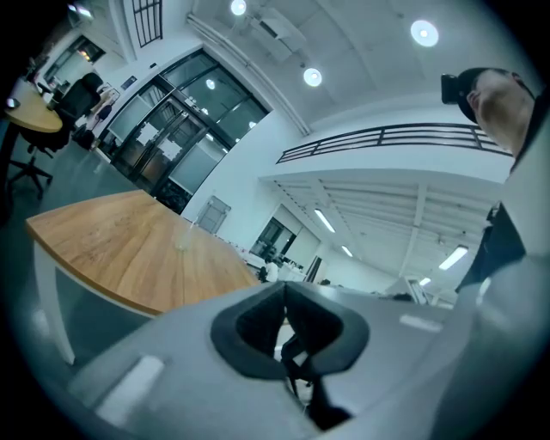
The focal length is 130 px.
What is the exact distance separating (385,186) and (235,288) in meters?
1.947

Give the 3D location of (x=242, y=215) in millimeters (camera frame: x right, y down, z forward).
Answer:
(-879, -98, 3236)

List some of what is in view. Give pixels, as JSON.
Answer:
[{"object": "cup", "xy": [182, 237]}]

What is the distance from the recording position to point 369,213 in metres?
2.084

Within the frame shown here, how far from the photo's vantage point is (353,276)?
434.2 centimetres

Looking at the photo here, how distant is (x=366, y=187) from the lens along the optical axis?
1642 mm

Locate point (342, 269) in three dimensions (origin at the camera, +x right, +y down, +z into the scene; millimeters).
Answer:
(2656, 2056, 4767)

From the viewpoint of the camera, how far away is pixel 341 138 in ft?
6.597

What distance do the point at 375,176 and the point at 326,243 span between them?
4.517 meters

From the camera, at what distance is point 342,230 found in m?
3.335

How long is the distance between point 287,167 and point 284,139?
1.473m

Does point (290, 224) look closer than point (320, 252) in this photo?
Yes

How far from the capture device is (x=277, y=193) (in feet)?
11.925

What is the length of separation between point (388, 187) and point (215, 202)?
10.474 feet

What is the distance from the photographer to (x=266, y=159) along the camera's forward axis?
3.258 m

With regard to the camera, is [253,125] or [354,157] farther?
[253,125]

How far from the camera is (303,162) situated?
2.202 m

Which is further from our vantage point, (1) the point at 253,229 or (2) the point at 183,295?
(1) the point at 253,229
